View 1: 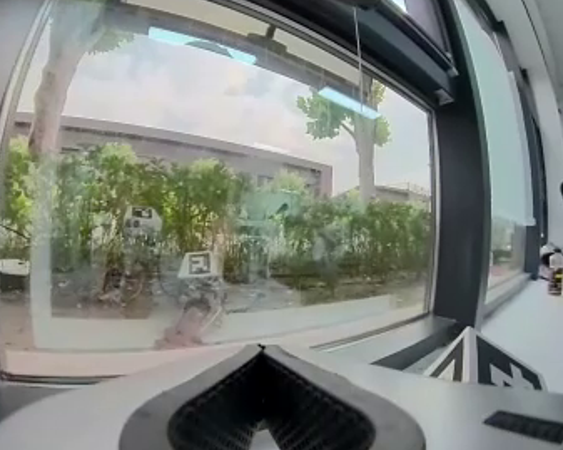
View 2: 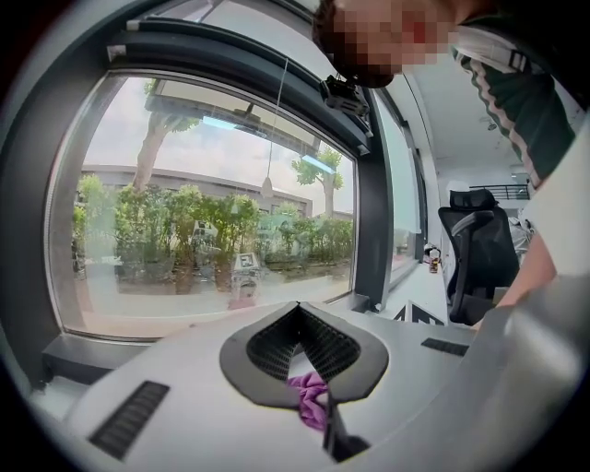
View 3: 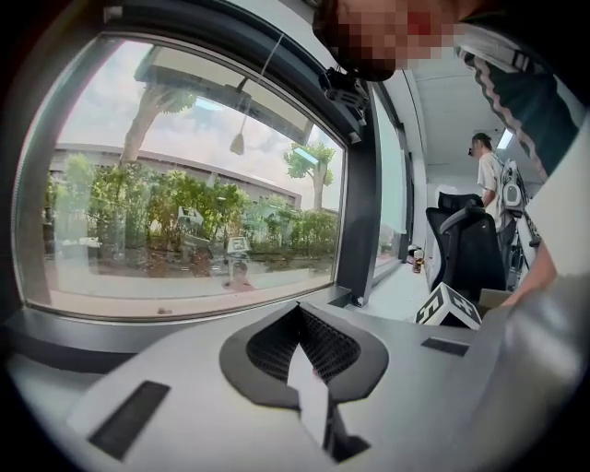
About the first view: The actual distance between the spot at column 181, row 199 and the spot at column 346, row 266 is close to 315 mm.
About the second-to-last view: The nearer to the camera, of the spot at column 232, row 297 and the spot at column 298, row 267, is the spot at column 232, row 297.
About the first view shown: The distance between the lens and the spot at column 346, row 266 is 462 mm.
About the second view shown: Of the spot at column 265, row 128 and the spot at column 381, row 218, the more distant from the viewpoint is the spot at column 381, row 218.
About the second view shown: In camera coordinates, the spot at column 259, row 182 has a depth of 300 mm.
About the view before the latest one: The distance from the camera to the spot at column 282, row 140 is 328 mm.
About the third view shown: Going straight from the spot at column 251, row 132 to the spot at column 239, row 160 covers 77 mm.
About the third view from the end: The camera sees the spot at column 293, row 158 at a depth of 393 mm.
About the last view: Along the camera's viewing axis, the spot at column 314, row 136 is 387 mm out.
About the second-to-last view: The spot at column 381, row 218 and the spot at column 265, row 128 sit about 459 mm from each other.
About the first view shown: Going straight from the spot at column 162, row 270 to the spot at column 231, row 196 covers 134 mm.
